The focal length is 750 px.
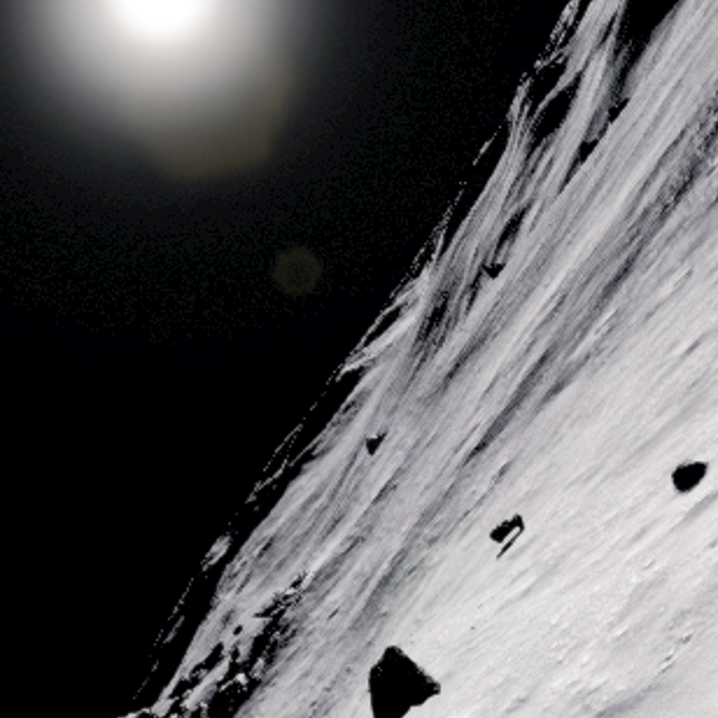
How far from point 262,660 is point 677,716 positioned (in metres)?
37.8

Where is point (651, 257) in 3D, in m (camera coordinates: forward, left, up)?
(18.16, -7.04, 2.47)

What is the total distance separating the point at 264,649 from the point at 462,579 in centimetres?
2870

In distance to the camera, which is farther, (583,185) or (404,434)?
(404,434)

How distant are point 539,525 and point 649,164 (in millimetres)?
19585

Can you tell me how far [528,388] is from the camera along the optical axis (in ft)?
75.3

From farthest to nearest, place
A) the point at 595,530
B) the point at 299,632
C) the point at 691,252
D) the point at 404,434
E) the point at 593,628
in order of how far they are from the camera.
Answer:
the point at 404,434 > the point at 299,632 > the point at 691,252 > the point at 595,530 > the point at 593,628

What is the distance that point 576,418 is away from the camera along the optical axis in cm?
1448

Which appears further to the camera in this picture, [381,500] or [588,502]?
[381,500]

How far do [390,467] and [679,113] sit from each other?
93.4 ft

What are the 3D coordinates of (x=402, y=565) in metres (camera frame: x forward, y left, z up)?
(24.08, -1.38, -6.57)

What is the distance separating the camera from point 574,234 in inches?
1318

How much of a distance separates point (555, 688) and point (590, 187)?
115 feet

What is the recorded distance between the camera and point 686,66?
101 ft

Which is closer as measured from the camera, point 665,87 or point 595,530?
point 595,530

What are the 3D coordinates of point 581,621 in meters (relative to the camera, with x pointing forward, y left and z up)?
(5.58, -1.64, -1.92)

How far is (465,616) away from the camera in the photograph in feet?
32.1

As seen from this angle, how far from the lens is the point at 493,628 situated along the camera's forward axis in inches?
309

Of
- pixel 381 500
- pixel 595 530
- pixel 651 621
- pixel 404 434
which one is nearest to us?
pixel 651 621

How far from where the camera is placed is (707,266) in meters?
13.4

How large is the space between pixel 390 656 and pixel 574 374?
12.5 metres

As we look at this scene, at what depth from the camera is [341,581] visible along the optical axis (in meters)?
35.8

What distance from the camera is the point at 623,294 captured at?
60.8ft
